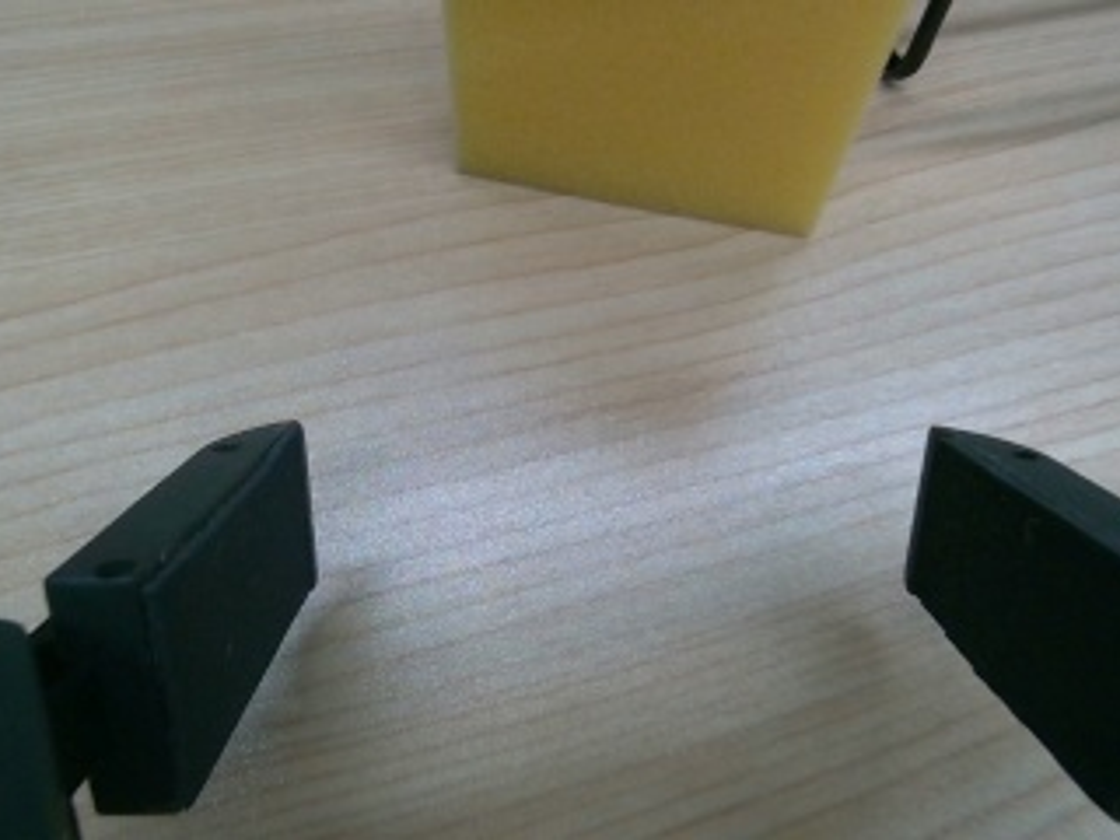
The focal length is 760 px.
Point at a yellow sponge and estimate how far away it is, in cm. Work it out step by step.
Pixel: (677, 106)
Edge pixels: (460, 117), (859, 117)
Apparent span = 859 − 460 = 399 px
Real span ≈ 6.7 cm
Depth = focal length × real span ÷ apparent span = 760 × 6.7 ÷ 399 = 12.8 cm
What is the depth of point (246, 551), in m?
0.075
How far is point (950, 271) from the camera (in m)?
0.139
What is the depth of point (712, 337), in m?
0.130
